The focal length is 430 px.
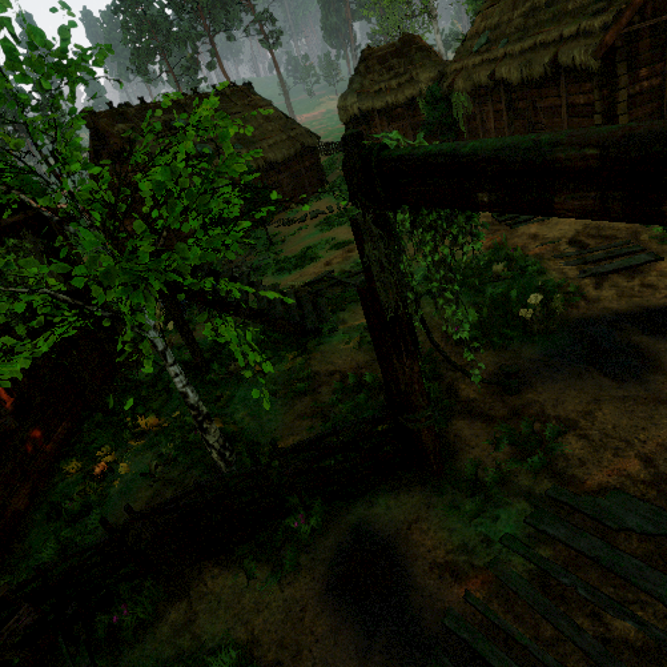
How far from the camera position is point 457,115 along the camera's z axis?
2219 centimetres

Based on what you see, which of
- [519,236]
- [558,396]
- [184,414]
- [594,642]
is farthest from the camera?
[519,236]

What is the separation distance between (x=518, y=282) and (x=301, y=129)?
24.8 m

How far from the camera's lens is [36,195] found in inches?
155

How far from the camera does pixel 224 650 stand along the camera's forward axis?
395 centimetres

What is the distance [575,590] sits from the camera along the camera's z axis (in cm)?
359

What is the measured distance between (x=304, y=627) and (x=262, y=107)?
30.5 metres

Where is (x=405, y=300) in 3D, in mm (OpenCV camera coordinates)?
(667, -317, 3878)

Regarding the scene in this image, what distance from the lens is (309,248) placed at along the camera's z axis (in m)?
15.7

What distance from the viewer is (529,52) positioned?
15.0 metres

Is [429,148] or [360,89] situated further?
[360,89]

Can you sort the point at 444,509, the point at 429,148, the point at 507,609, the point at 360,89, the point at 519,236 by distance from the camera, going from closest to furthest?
the point at 429,148, the point at 507,609, the point at 444,509, the point at 519,236, the point at 360,89

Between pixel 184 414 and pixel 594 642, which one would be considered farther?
pixel 184 414

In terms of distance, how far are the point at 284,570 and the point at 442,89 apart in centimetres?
2427

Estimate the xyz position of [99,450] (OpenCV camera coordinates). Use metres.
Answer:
(-3.81, 1.88, 7.25)

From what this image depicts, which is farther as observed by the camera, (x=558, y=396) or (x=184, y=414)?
(x=184, y=414)

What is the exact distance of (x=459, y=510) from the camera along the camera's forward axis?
449 cm

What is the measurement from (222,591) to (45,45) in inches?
198

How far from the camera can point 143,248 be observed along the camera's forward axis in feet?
10.2

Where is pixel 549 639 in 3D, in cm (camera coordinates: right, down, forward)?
(166, 233, 338)

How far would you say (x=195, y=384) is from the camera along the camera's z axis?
8112 mm

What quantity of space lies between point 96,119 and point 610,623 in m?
25.3

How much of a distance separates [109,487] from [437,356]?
17.3 ft
